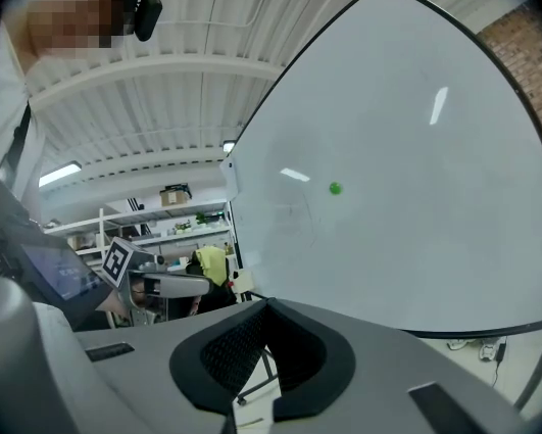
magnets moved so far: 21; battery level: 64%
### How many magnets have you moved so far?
I have moved 21 magnets so far.

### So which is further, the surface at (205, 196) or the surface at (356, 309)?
surface at (205, 196)

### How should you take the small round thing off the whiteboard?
Grip its edges and pull gently

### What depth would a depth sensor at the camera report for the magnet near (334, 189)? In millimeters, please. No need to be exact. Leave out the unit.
399

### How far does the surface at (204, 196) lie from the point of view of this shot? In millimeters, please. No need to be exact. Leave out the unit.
3389

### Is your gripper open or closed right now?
Open

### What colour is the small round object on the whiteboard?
The small round object is green.

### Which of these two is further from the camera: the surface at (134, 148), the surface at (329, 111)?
surface at (134, 148)

